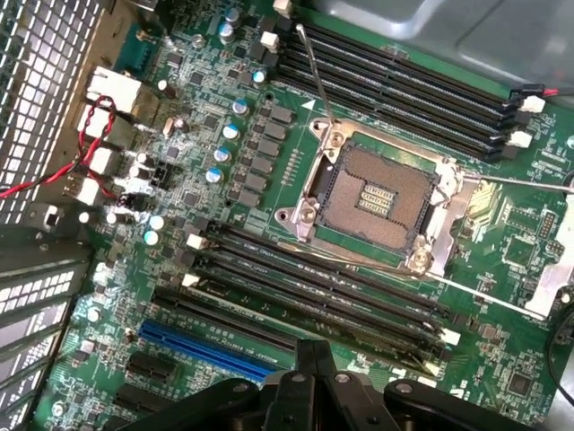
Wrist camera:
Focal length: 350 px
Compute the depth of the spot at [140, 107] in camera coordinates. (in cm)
The camera is 18.5 cm from the spot at [140, 107].

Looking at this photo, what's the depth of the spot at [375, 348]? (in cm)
It's about 19.8 cm away.

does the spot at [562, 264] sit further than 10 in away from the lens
No

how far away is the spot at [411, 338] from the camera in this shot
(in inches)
Depth: 8.0 in.

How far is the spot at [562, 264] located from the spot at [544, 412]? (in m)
Straight line: 0.115 m.

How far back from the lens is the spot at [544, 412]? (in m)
Somewhere near 0.210 m.

